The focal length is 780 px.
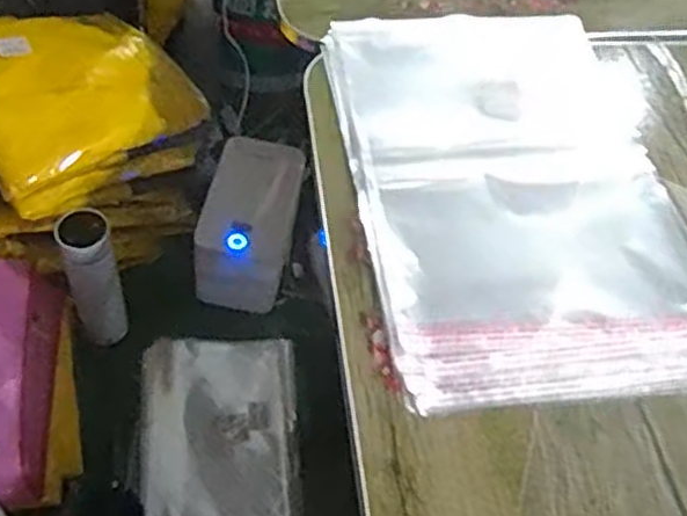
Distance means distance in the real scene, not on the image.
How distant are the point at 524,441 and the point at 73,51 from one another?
0.690 meters

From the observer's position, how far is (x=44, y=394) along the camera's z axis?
35.34 inches

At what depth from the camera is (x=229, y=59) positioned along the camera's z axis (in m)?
1.254

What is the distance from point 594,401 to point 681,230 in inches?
7.63

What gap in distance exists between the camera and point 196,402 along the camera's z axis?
1.004 metres

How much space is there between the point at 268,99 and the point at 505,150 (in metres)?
0.664

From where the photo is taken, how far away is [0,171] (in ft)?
2.742

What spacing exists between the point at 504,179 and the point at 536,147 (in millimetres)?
54

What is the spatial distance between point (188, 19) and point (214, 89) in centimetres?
12.1

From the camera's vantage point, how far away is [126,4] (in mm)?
1071

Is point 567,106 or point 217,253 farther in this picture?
point 217,253

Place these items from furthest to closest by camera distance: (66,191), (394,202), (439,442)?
(66,191), (394,202), (439,442)

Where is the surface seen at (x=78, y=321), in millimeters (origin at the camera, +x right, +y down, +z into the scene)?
(-352, 85, 1007)

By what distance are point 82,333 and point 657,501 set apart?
2.387 feet

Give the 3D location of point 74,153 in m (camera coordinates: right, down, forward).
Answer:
(-0.308, -0.120, 0.872)

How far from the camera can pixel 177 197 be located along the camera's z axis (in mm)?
1110

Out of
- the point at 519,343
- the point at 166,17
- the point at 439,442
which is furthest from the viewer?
the point at 166,17

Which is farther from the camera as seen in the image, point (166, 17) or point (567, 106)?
point (166, 17)

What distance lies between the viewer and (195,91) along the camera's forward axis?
100.6cm

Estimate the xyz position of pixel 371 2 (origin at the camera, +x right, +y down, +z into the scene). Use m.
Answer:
(0.029, -0.272, 0.843)

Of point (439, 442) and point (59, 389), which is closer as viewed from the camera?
point (439, 442)

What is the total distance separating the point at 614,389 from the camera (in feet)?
1.948

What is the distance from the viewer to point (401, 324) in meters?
0.603
